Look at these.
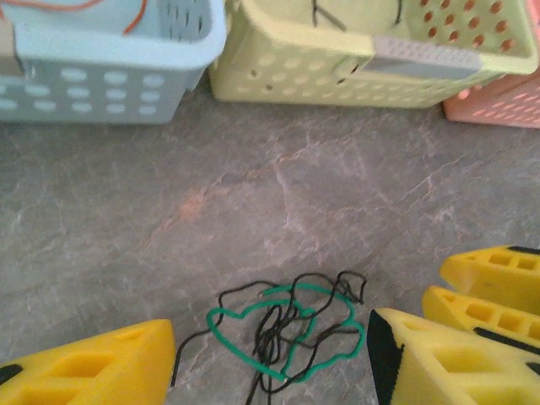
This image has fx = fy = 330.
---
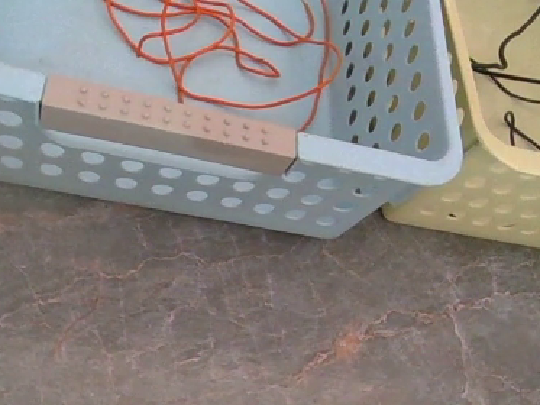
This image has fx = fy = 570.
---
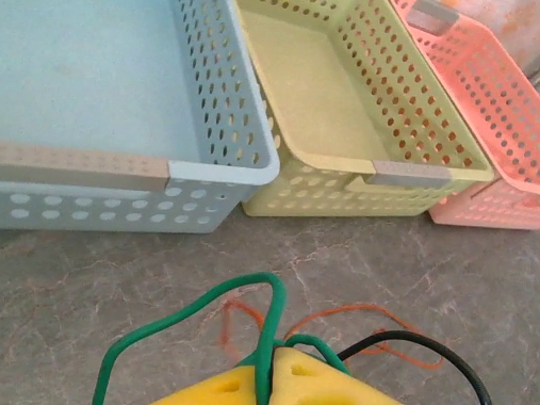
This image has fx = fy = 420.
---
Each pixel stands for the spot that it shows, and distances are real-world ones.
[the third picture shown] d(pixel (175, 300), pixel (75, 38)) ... 9 inches
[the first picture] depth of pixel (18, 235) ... 6 inches
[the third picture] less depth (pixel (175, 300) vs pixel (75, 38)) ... Pixel (175, 300)
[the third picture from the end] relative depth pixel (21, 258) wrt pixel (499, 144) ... -7 inches
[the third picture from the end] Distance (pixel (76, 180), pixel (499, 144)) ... 14 inches
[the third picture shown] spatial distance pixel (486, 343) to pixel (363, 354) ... 5 inches
